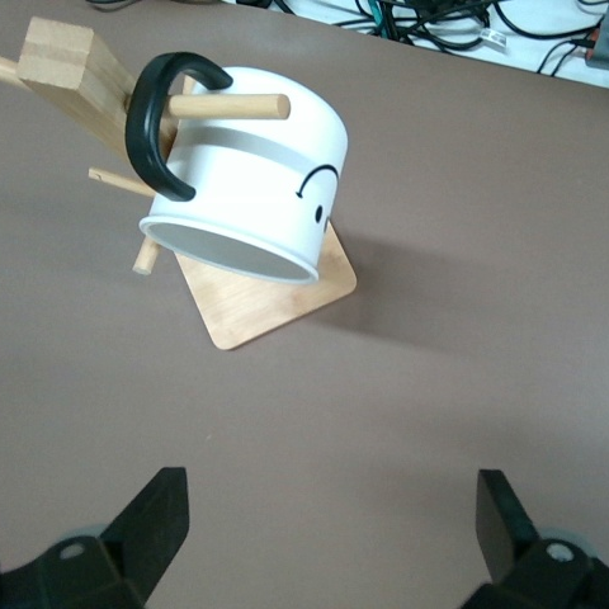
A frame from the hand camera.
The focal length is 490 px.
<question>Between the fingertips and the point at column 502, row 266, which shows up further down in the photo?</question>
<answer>The fingertips are further down in the photo.</answer>
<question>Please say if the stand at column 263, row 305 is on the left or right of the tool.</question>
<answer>Left, no doubt.</answer>
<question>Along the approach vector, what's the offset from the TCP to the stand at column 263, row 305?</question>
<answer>13.7 inches forward.</answer>
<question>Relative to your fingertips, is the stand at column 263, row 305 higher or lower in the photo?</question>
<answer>The stand at column 263, row 305 is higher in the photo.</answer>
